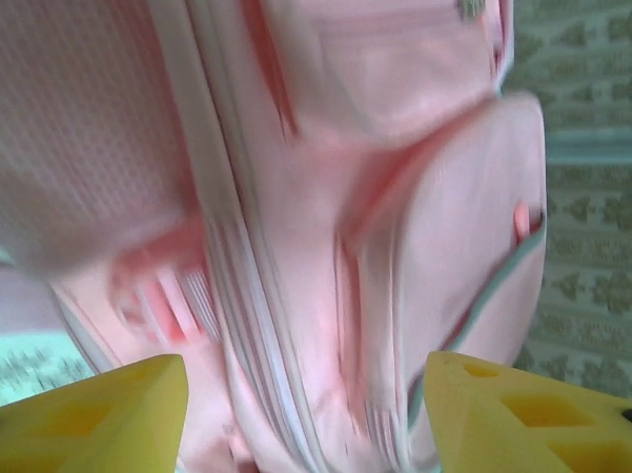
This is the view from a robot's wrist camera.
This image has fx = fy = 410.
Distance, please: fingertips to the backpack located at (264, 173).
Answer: 2.0 in.
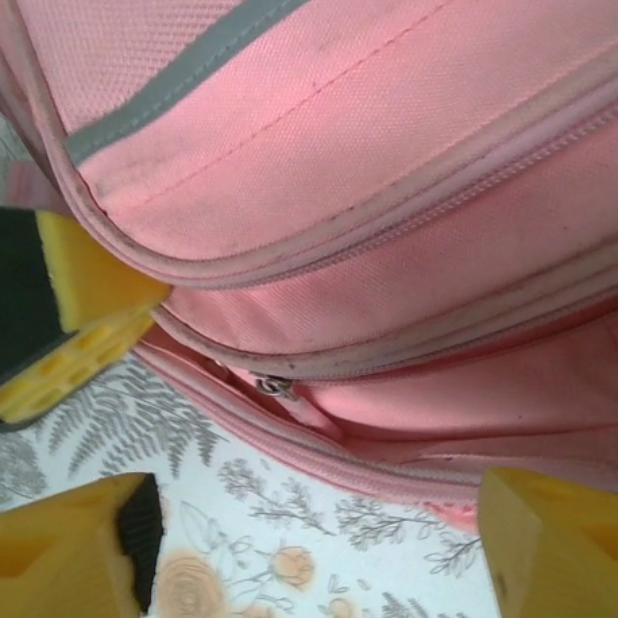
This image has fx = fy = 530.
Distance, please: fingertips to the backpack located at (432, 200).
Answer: 2.3 in.
